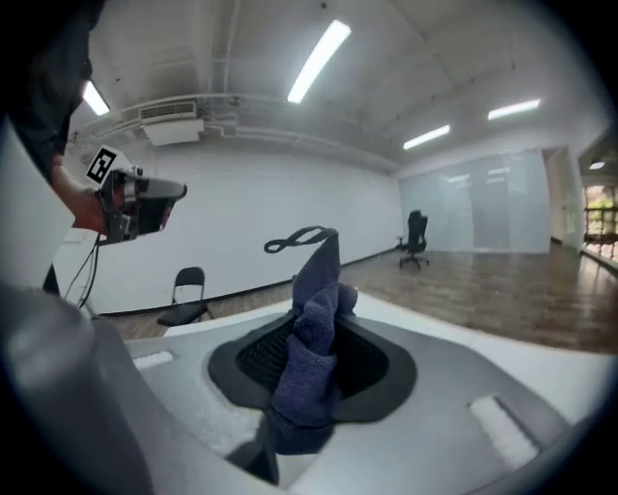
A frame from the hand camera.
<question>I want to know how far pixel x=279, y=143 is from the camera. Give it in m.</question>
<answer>2.5</answer>
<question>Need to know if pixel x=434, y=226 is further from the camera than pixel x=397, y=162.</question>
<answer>nope</answer>
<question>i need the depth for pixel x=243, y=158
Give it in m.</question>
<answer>2.2</answer>
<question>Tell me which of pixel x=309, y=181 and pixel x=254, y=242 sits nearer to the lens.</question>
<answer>pixel x=254, y=242</answer>
